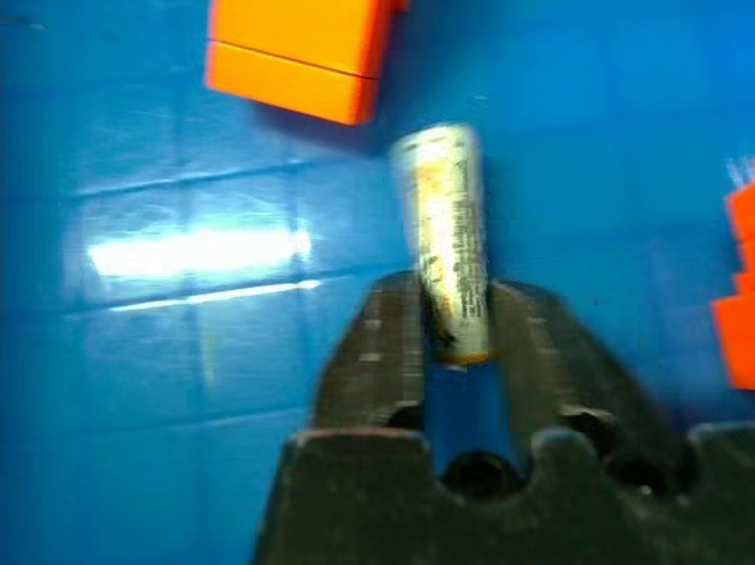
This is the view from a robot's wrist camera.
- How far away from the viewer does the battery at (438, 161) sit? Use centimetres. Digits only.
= 10.9
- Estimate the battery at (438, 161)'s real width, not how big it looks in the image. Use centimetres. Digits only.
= 1.5
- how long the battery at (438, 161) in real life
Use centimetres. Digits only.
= 4.9
